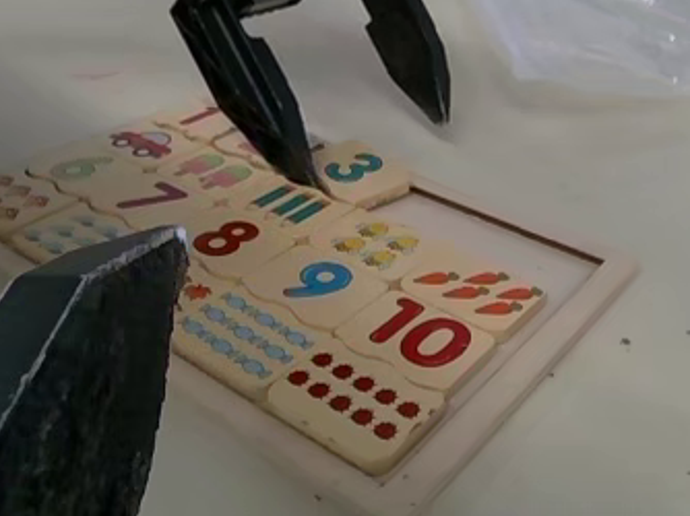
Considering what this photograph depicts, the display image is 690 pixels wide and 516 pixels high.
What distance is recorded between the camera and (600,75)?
0.365 m

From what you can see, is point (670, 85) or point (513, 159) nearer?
point (513, 159)

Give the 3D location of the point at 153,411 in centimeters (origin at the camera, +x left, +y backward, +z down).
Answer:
(2.2, -9.4, 1.7)

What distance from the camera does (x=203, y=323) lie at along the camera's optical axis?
0.217 m

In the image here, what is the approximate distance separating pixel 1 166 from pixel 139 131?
5.2cm

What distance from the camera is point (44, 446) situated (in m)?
0.067

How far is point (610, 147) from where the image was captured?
32.0cm

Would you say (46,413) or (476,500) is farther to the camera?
(476,500)

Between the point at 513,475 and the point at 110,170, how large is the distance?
0.597ft

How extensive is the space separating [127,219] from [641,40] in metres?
0.285

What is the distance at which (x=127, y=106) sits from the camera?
0.353 m

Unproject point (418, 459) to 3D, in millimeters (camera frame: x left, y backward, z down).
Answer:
(-16, -179, 44)

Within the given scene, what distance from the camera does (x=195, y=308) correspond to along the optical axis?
222 millimetres

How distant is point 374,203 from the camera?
0.898 ft

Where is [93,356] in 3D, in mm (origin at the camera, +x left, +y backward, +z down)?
(23, -76, 9)

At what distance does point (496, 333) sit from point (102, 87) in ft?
0.786

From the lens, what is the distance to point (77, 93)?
363 mm

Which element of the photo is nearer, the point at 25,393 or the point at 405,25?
the point at 25,393

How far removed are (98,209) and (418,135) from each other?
0.435 ft

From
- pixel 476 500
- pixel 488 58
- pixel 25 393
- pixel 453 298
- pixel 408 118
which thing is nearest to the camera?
pixel 25 393

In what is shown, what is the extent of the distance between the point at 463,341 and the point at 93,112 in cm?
21.2

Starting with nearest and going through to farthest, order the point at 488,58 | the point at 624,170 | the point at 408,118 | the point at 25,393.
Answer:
the point at 25,393, the point at 624,170, the point at 408,118, the point at 488,58

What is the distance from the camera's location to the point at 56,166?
29.4 centimetres
